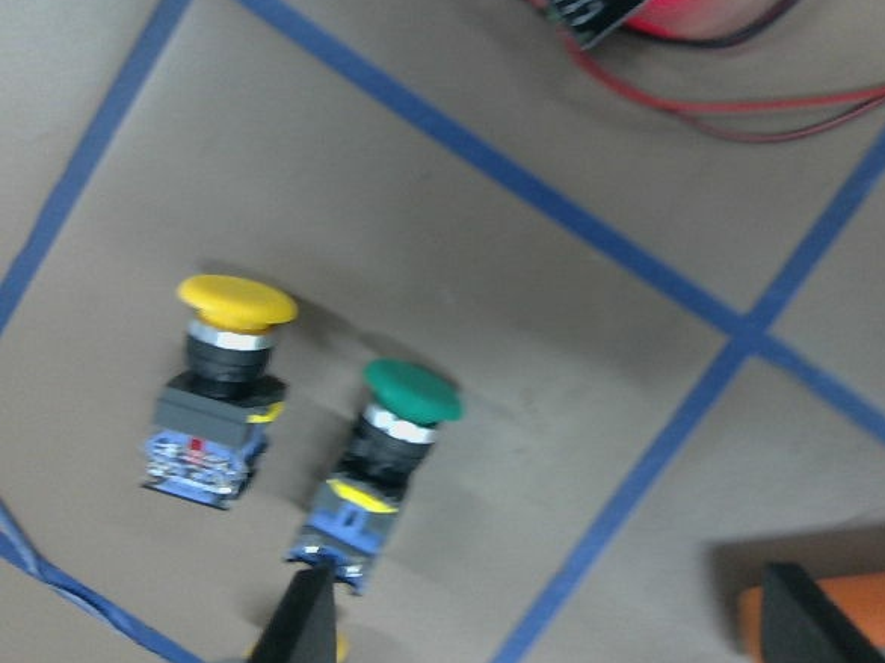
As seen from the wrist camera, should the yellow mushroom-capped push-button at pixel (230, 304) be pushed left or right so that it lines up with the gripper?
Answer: right
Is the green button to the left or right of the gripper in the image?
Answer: left
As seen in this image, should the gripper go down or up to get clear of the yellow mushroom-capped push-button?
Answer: down
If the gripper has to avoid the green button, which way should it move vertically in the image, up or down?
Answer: down
